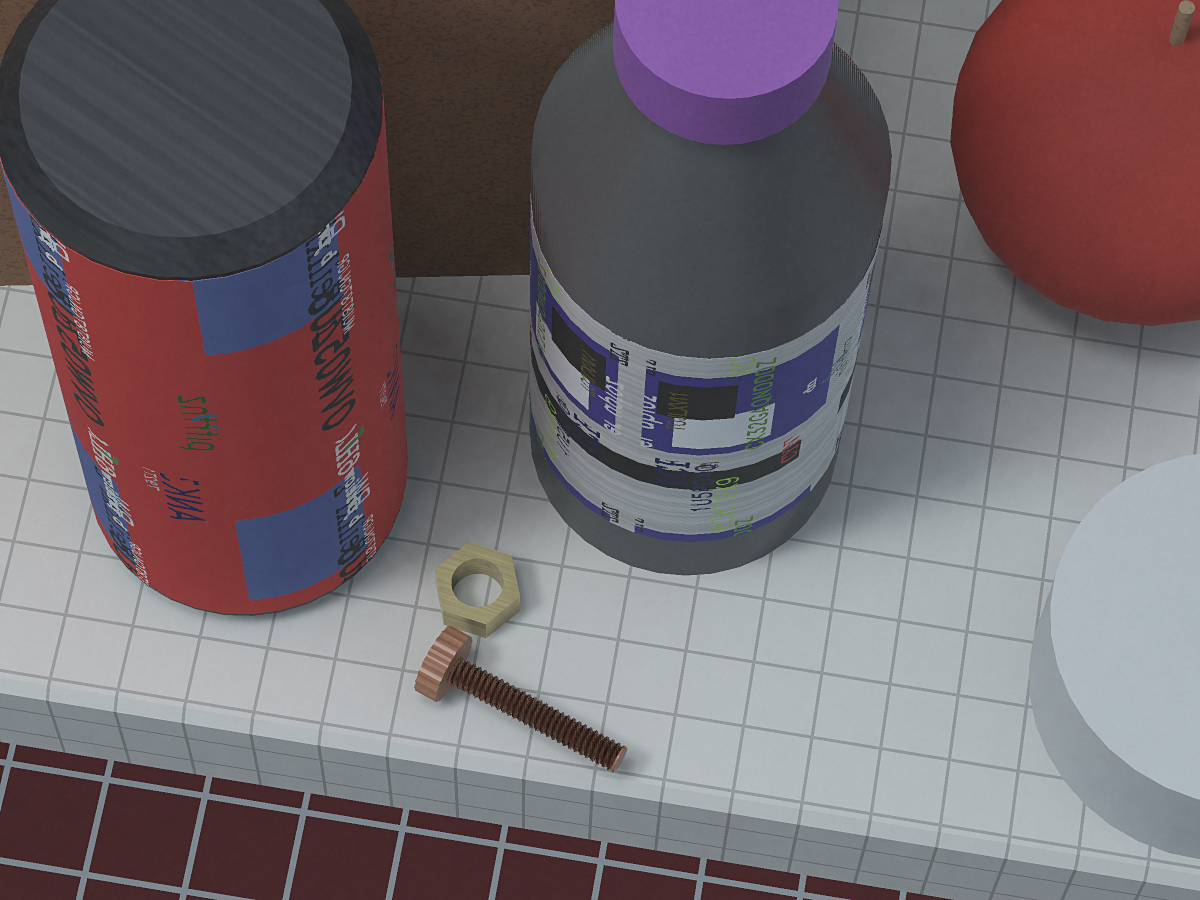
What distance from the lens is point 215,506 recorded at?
0.583m

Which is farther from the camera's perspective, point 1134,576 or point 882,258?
point 882,258

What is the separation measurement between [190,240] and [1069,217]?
0.546 ft

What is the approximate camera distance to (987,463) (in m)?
0.643

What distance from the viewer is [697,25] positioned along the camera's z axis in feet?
1.676

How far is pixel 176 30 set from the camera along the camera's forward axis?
1.707 ft

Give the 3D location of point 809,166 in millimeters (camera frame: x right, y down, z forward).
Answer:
(29, -39, 531)

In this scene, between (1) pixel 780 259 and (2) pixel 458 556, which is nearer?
(1) pixel 780 259

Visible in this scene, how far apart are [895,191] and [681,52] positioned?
0.160 m

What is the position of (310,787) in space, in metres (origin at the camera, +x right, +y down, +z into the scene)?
(-0.049, 0.057, 0.644)

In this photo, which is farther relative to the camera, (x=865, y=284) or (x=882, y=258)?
(x=882, y=258)

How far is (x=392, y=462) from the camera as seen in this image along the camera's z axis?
0.611 metres

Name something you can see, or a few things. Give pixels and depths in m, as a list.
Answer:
- can (215, 284): 0.513 m
- bolt (509, 699): 0.617 m

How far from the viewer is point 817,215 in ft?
1.761

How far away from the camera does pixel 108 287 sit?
517 millimetres

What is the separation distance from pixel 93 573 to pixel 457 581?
6.0cm

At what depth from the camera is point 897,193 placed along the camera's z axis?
663 mm

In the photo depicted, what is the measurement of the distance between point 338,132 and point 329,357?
0.046m
